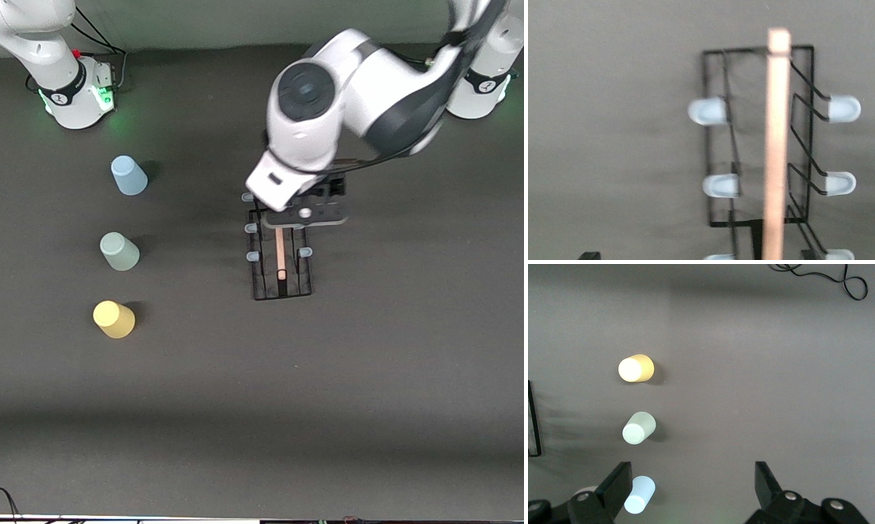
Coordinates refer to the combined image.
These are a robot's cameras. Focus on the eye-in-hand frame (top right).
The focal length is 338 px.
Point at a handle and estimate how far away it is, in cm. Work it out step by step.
Location: (776, 177)
Opposite edges: (764, 181), (785, 182)
Size in pixels = √((785 - 764)² + (182 - 181)²) = 21 px
Physical size ≈ 1.5 cm
Distance from the camera = focal length × physical size / size in pixels = 338 × 1.5 / 21 = 24.1 cm
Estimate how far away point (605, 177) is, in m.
0.444
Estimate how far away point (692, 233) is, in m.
0.464
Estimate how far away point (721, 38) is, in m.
0.399
